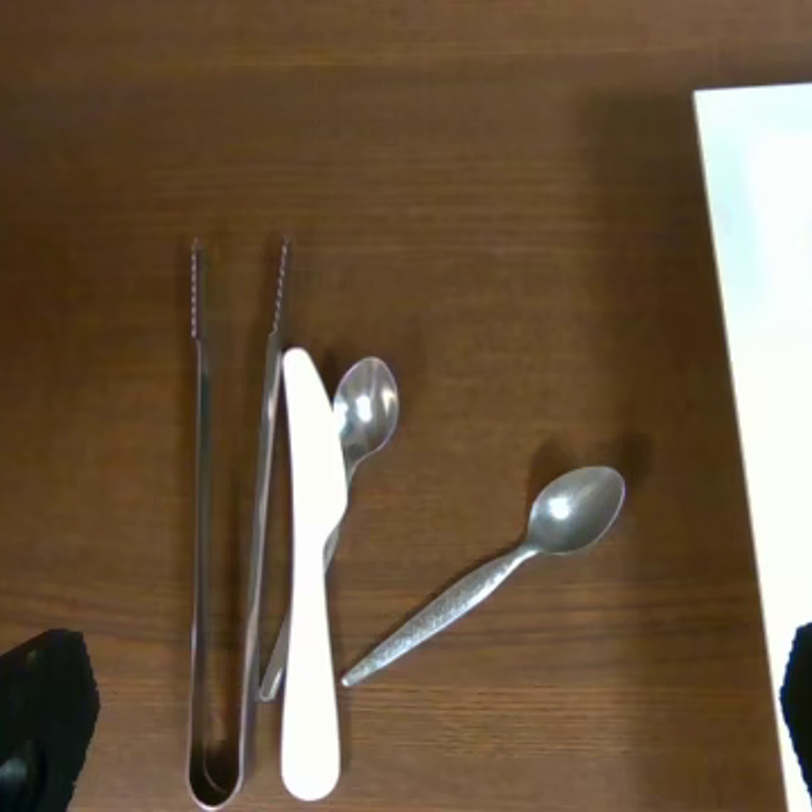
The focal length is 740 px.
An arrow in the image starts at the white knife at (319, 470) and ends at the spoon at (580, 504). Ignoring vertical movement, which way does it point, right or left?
right
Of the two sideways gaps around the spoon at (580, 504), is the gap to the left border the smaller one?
no
